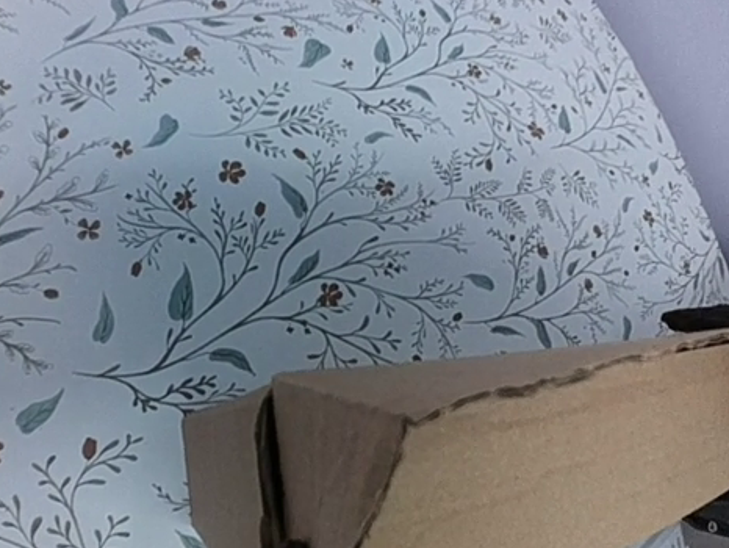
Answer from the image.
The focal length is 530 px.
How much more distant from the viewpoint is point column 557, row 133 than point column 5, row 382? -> 0.237 meters
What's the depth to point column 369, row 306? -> 0.330 meters
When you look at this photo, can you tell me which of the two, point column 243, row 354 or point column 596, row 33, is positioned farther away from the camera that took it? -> point column 596, row 33
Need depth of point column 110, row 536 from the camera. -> 0.229 meters
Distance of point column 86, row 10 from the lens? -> 0.300 meters
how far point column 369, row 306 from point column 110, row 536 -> 0.202 meters
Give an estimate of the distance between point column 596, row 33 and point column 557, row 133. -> 0.218 meters
